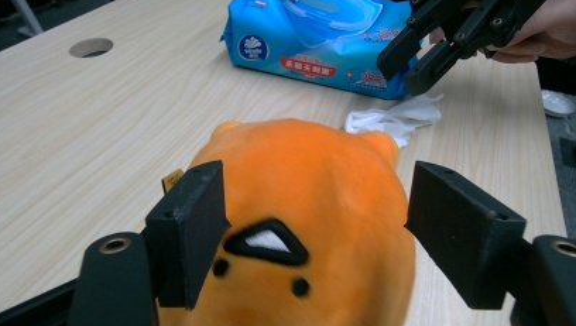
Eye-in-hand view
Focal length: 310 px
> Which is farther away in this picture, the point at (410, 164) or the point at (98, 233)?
point at (410, 164)
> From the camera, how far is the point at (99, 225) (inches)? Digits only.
8.7
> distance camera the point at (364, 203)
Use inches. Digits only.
5.2
